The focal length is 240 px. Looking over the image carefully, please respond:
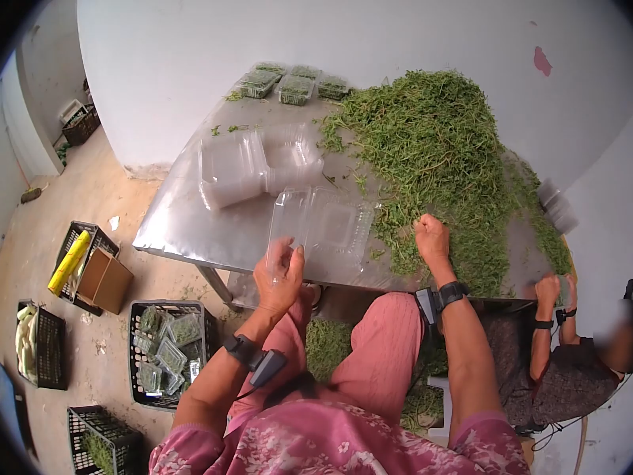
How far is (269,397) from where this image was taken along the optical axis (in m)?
0.384

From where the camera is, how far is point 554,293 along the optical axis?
44.7cm

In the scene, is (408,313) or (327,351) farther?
(327,351)

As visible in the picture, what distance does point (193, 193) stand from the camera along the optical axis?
1.549ft

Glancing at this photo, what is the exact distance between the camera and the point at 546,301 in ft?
1.469

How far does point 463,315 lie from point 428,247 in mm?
150

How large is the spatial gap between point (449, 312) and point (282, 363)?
11.60 inches

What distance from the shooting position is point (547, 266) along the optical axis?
0.581 m

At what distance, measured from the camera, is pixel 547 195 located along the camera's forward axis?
69.6 cm

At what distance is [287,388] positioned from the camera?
421mm

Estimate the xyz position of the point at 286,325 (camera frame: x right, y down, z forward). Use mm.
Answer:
(-69, 199, 527)

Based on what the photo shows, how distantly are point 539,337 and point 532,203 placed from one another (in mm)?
590

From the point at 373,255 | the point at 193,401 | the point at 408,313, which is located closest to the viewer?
the point at 193,401

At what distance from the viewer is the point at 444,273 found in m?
0.394

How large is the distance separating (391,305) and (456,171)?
400 mm

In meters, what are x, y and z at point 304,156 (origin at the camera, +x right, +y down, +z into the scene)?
(-0.027, -0.169, 0.489)

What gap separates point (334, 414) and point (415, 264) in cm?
32.8

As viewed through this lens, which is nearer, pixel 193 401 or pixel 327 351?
pixel 193 401

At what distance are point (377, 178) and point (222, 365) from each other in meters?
0.527

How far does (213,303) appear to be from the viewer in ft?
3.736

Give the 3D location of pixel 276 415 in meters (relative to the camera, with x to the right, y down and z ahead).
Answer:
(-0.065, 0.265, 0.289)

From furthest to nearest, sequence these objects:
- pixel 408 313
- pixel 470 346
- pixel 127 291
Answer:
pixel 127 291 → pixel 408 313 → pixel 470 346
